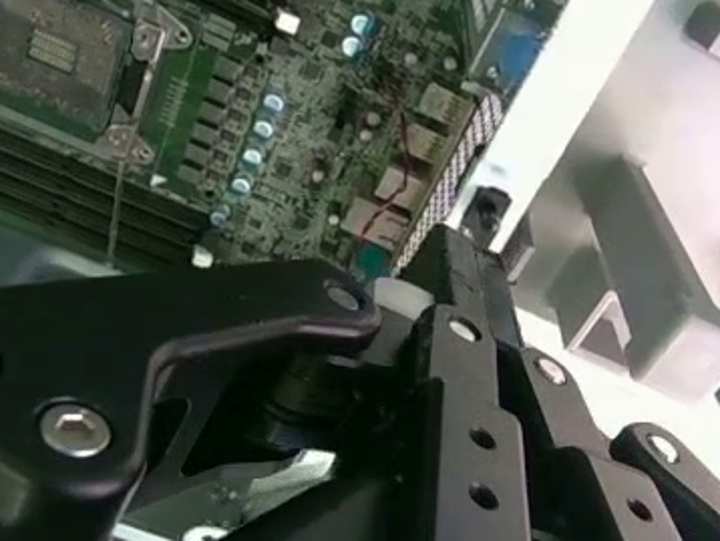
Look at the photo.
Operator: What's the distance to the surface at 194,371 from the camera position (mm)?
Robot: The depth is 91 mm.
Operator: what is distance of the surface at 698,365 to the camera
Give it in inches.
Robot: Approximately 9.6 in.
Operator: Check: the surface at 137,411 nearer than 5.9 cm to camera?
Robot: no
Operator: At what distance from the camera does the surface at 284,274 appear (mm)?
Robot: Around 111 mm.
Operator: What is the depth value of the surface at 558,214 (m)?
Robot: Estimated at 0.374 m.
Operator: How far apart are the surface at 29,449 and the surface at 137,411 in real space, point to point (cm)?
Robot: I get 1.1 cm.
